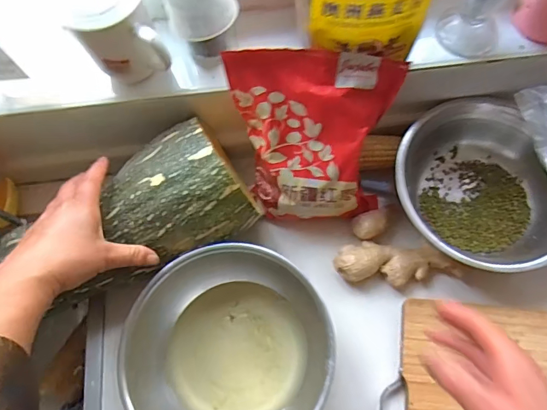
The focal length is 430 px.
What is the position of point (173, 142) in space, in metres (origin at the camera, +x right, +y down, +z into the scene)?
(-0.110, -0.069, 0.488)

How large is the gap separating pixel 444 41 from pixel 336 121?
7.09 inches

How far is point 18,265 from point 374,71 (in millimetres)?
383

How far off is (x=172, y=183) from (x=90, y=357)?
9.95 inches

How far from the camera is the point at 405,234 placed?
22.18 inches

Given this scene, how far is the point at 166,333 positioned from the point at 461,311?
0.337 meters

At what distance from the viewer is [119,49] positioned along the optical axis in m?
0.461

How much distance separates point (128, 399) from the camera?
45.3 cm

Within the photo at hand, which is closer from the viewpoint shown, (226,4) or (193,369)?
(226,4)

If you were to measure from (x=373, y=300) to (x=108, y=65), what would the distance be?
1.355ft

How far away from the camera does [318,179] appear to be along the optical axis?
0.515m

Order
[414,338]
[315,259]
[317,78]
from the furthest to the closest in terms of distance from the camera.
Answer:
1. [315,259]
2. [414,338]
3. [317,78]

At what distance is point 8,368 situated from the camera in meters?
0.313

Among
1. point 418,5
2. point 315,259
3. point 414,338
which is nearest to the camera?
point 418,5

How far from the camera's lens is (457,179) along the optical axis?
604mm

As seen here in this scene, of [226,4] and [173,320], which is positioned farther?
[173,320]

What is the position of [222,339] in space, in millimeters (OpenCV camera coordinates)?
(-63, 167, 548)

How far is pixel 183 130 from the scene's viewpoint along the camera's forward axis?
498 mm

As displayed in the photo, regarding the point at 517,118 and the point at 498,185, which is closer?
the point at 517,118

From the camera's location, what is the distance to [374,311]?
0.540 m

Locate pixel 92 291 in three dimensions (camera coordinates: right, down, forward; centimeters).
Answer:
(-20.7, 9.9, 51.5)

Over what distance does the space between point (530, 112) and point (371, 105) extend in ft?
0.725

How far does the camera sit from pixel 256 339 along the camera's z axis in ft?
1.787
